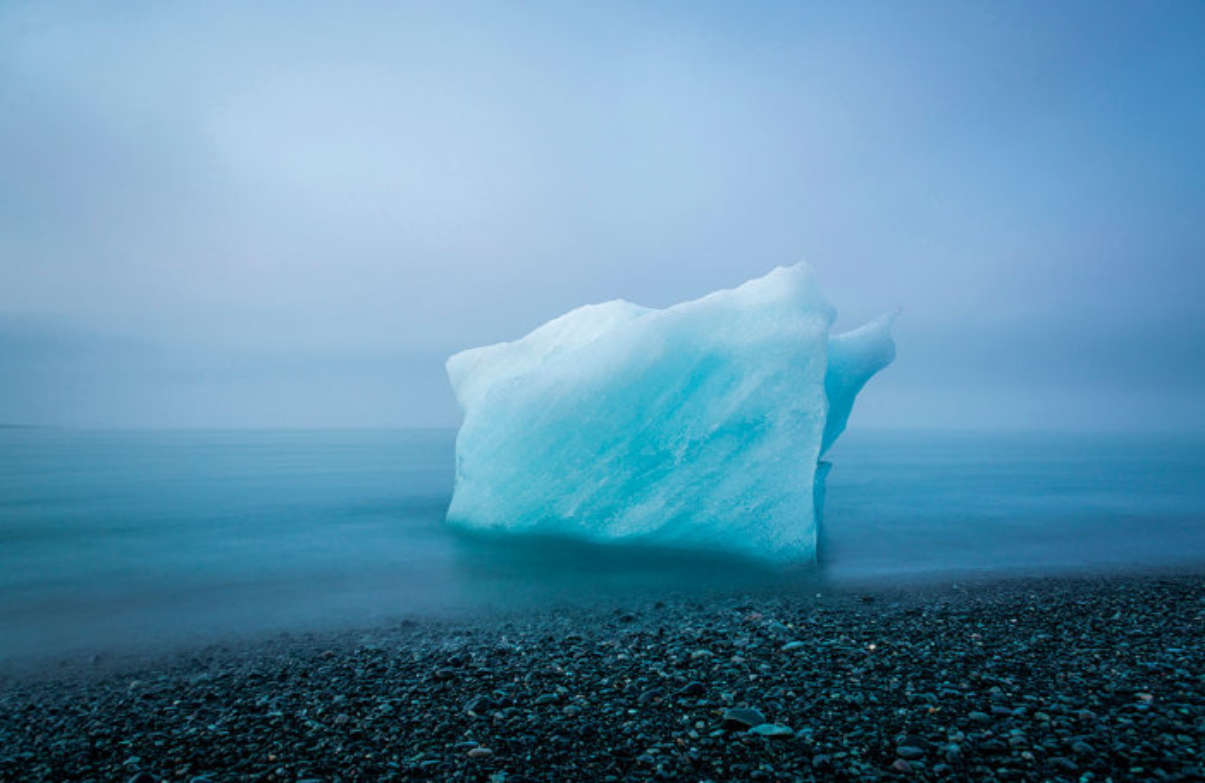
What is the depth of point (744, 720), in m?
3.461
